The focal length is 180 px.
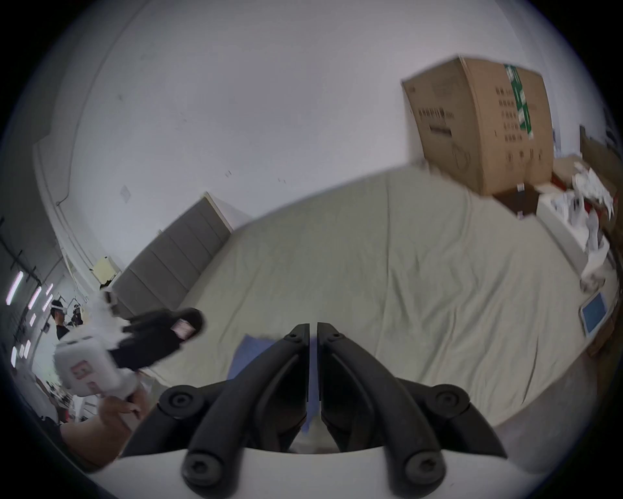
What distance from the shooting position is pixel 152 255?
74.6cm

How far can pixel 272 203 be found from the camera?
4.145 feet

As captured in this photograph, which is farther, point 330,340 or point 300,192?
point 300,192

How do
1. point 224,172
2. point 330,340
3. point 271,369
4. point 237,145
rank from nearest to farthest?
point 271,369 → point 330,340 → point 237,145 → point 224,172

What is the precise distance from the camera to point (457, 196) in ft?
1.757

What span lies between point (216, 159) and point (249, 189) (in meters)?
0.332

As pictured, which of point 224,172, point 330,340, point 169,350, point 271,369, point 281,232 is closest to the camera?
point 271,369

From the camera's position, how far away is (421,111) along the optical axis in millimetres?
667

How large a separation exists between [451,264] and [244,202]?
1303 mm

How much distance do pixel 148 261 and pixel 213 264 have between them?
0.399 m

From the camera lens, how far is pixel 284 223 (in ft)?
3.265

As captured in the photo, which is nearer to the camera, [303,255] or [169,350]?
[169,350]

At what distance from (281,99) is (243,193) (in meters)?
0.701

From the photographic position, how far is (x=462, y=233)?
0.411 meters

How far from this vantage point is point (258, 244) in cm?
94.0

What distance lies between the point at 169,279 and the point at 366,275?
39.06 inches

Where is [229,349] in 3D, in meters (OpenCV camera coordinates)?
(-0.242, 0.294, 0.458)

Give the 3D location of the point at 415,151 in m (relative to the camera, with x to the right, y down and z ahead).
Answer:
(0.642, -0.604, 0.912)

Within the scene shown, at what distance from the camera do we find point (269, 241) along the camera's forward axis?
2.935 feet

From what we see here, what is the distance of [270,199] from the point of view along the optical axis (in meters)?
1.248

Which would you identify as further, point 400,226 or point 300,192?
point 300,192

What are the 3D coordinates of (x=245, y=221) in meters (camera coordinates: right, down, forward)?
(-0.523, -0.222, 1.386)

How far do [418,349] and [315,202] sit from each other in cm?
91.9
